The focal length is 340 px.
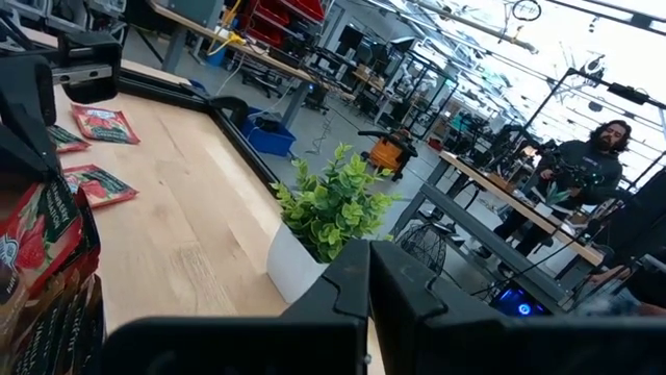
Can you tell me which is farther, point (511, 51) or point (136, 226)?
point (511, 51)

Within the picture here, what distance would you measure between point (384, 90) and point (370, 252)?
488.5 cm

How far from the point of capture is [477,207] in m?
2.81

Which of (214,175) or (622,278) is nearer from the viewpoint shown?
(214,175)

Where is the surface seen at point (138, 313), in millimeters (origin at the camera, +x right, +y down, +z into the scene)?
(-154, 98, 259)

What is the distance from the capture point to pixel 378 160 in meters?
3.76

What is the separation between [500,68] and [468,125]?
78.5cm

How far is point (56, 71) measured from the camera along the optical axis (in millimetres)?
240

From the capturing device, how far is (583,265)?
83.09 inches

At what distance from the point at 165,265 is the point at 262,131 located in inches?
94.11

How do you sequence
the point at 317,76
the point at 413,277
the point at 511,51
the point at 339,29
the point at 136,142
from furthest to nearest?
the point at 339,29 > the point at 511,51 > the point at 317,76 > the point at 136,142 > the point at 413,277

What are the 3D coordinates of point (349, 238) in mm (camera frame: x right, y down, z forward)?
(13, 45, 305)

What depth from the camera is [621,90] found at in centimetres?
236.3

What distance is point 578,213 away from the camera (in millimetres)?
2207

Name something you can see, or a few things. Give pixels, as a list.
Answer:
- person (593, 166)

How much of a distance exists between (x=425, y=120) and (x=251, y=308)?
4624 mm

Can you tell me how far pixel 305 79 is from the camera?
8.713 feet

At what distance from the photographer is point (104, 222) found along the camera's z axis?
31.4 cm
